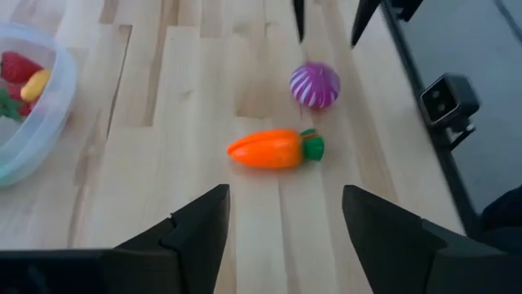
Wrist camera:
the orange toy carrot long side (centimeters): 9.2
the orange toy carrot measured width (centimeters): 3.7
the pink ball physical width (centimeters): 5.4
